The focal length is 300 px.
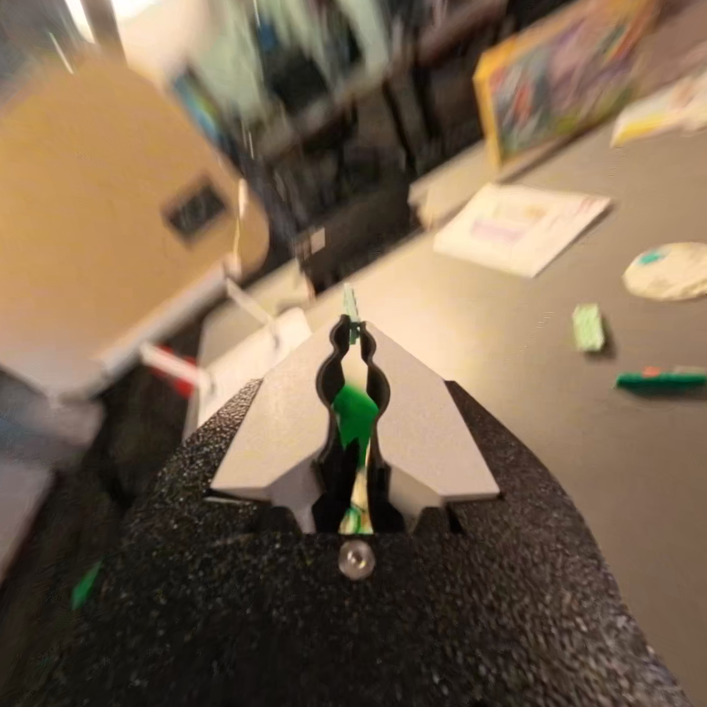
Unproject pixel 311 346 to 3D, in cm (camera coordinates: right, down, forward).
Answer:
(-1.6, -0.3, 11.2)

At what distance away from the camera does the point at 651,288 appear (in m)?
0.273

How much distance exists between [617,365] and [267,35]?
21.911 feet

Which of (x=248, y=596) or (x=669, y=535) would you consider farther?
(x=669, y=535)

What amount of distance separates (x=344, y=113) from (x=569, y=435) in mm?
3133

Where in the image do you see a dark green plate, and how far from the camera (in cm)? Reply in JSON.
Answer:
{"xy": [661, 379], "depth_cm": 22.2}

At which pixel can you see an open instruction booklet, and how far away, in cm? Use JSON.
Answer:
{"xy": [524, 225], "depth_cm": 39.1}

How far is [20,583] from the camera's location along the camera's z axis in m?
1.639

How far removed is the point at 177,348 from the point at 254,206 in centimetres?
253.5

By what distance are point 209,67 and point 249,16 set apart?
92.4 cm

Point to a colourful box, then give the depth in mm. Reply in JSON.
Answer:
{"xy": [562, 72], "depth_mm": 409}

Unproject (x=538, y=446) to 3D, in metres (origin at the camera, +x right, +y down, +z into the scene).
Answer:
(0.153, 0.077, 0.245)

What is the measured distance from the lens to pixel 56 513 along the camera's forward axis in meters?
1.889

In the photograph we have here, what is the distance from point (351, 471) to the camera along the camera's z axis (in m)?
0.257

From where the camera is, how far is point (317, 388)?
9.2 centimetres

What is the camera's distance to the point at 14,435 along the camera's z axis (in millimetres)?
1824

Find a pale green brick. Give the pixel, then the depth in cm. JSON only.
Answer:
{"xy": [588, 332], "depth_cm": 26.9}

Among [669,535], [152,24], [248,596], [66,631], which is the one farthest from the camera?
[66,631]

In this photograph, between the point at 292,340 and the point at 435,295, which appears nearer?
the point at 435,295

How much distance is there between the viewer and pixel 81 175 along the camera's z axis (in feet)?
0.977

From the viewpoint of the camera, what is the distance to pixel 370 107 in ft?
12.144

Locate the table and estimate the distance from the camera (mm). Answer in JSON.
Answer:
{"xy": [497, 325], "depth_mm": 330}

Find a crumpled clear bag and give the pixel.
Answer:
[669,269]
